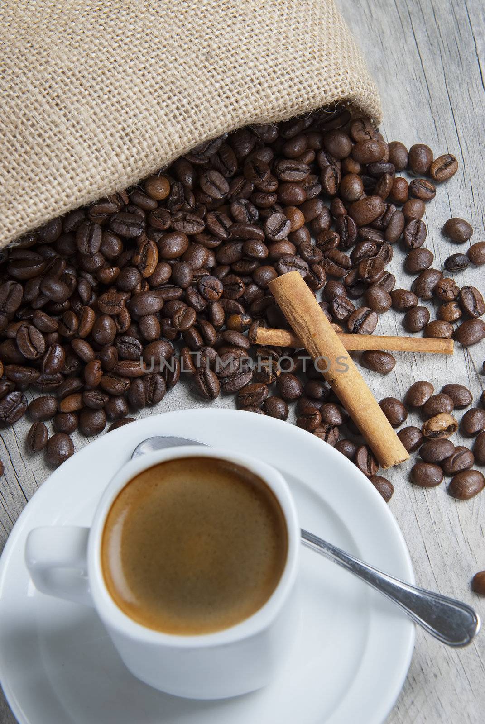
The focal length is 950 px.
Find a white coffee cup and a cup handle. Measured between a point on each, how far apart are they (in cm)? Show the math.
White coffee cup: pixel (156, 648), depth ≈ 24.2 cm
Cup handle: pixel (60, 562), depth ≈ 24.6 cm
Offset in the image plane ≈ 3.3 cm
Depth offset = 24.6 - 24.2 = 0.4 cm
Total distance = √(offset in the image plane² + depth offset²) = √(3.3² + 0.4²) = 3.3 cm
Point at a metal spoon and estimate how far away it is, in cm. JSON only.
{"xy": [401, 592], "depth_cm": 28.5}
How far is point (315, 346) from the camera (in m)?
0.382
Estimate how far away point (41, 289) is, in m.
0.382
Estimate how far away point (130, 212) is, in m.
0.399
